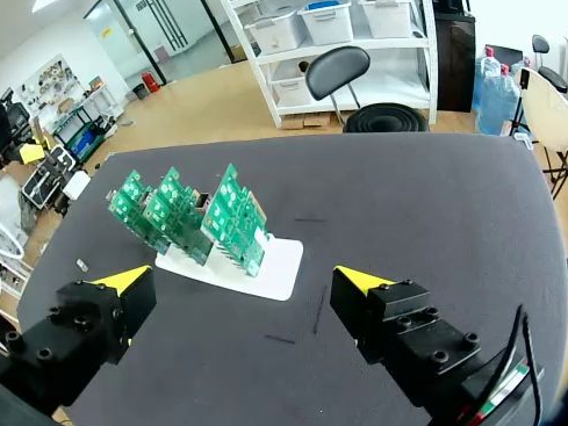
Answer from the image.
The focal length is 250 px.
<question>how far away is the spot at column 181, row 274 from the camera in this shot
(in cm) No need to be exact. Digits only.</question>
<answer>33</answer>
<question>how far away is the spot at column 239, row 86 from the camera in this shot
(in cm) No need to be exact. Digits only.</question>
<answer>244</answer>
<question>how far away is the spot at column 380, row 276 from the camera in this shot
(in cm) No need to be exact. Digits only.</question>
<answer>25</answer>
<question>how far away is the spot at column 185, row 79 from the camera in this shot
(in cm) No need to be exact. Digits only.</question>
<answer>339</answer>
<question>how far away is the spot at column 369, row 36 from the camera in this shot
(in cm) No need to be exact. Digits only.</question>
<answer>106</answer>
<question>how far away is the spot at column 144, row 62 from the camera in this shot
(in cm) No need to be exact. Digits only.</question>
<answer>316</answer>
